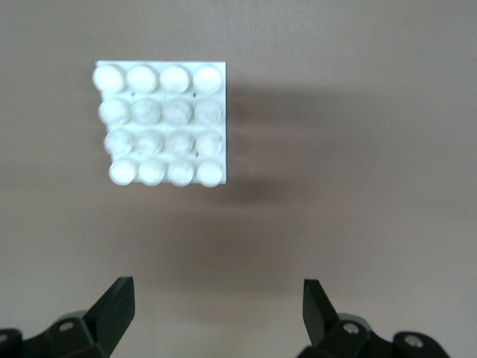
**Question:** What move in the plane normal to the approach direction makes the tool tip face the block head-on?
**Answer:** 2.6 inches to the left, 4.6 inches up

**Question:** How far does the TCP still need to travel forward to reach the level of the block?
**Answer:** 5.7 inches

